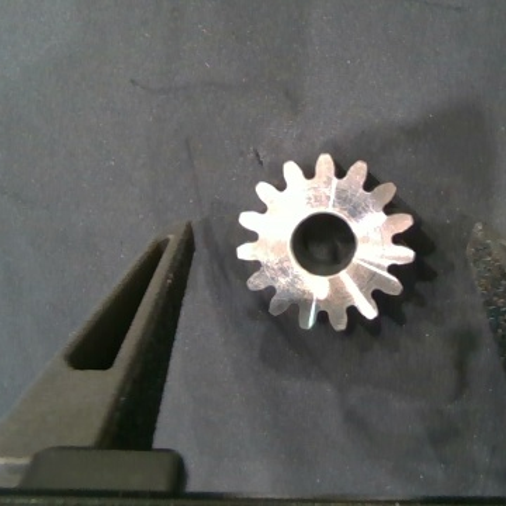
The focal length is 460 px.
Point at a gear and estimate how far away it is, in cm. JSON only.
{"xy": [325, 250], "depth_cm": 12.8}
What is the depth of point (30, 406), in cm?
6.9
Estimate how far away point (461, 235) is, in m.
0.13
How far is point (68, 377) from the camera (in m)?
0.07
